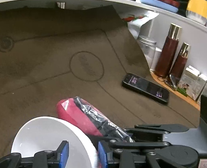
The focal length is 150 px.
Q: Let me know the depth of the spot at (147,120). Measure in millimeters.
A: 326 mm
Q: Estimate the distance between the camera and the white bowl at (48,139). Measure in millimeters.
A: 160 mm
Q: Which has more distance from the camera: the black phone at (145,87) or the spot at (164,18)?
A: the spot at (164,18)
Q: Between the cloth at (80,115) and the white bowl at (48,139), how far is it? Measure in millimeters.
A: 53 mm
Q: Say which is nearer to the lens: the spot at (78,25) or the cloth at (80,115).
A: the cloth at (80,115)
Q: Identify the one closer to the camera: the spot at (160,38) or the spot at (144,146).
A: the spot at (144,146)
